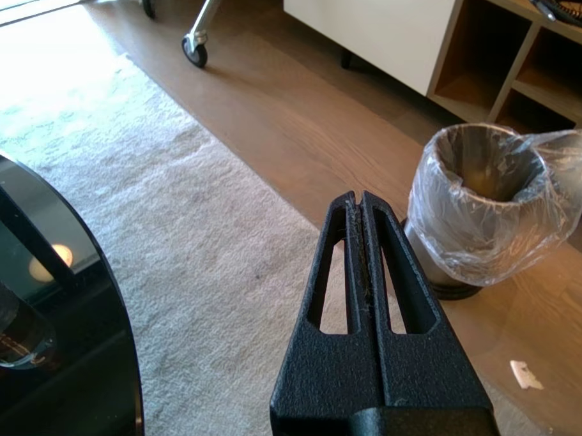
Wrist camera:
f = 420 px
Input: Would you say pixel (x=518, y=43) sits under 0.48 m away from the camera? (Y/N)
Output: N
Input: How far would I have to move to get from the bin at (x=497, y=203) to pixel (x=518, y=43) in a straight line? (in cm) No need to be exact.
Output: approx. 81 cm
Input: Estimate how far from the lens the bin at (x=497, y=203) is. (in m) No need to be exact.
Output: approx. 0.62 m
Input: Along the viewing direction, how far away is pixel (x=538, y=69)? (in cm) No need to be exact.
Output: approx. 90 cm
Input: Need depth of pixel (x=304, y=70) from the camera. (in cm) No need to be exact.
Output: approx. 138 cm
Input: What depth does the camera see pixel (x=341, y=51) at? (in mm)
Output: approx. 1461 mm
